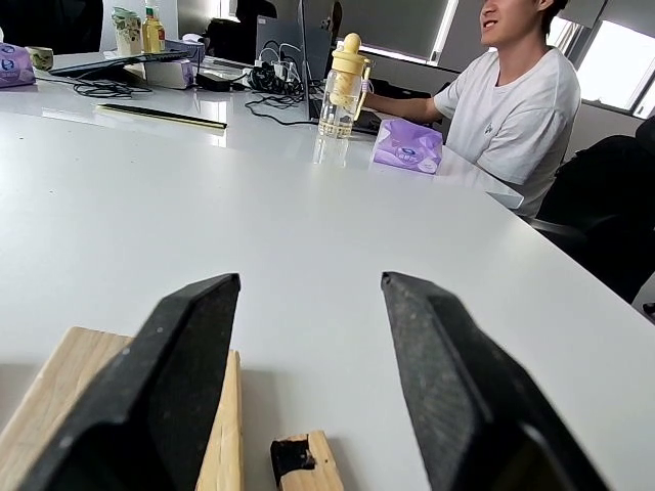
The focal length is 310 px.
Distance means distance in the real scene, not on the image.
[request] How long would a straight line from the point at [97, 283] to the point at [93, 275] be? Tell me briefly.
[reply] Around 10 millimeters, point to point.
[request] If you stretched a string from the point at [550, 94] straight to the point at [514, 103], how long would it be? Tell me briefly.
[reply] It's about 81 millimeters.
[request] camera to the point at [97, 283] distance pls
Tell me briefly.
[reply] Somewhere near 205 millimeters.
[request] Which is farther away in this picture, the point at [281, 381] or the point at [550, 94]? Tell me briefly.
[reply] The point at [550, 94] lies farther out.
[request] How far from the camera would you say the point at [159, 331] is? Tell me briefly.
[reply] Maybe 64 millimeters.
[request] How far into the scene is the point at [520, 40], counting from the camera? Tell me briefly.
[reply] Roughly 847 millimeters.
